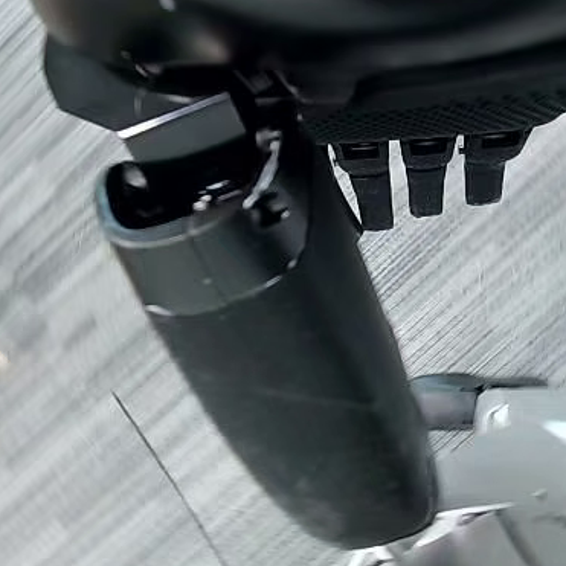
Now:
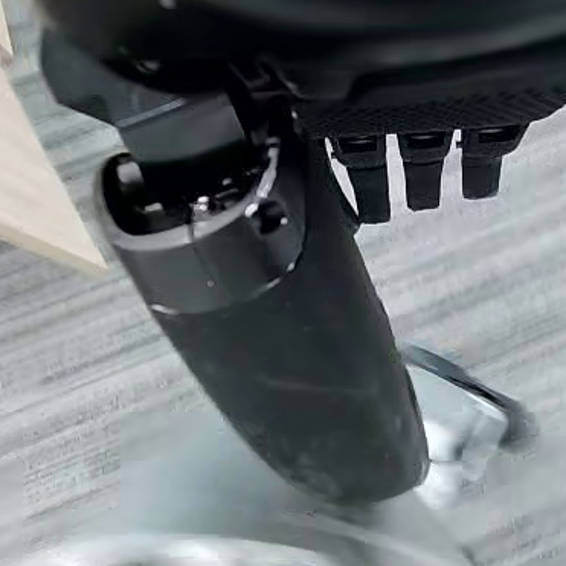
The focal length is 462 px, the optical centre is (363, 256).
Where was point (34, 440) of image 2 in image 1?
[21, 510]
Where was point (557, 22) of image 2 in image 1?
on the gripper
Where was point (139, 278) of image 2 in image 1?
on the gripper
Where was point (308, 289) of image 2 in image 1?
on the gripper
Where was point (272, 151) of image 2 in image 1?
on the gripper
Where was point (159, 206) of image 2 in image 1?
on the gripper
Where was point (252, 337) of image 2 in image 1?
on the gripper
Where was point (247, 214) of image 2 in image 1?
moved
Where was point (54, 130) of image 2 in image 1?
out of view
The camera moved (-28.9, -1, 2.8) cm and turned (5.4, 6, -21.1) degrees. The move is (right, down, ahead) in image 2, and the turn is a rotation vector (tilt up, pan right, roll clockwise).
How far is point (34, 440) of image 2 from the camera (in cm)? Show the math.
Same point in image 1: (21, 510)
Lens distortion: small
Corrected for the turn = (21, 510) rotated by (-5.4, -6, 21.1) degrees = (-170, 424)
Disparity in x = -170 − 34 = -204 px
Pixels from centre = -170 − 363 = -533 px
Depth = (focal length × move right − pixels from centre × move ahead) / disparity = (462 × (-28.9) − (-533) × 2.8) / (-204) = (-13351.8 − (-1492.4)) / (-204) = -11859.4 / (-204) = 58.1 cm
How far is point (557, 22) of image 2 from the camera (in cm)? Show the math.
Same point in image 1: it moves with the camera, so can't triangulate
Depth ≈ 5.1 cm
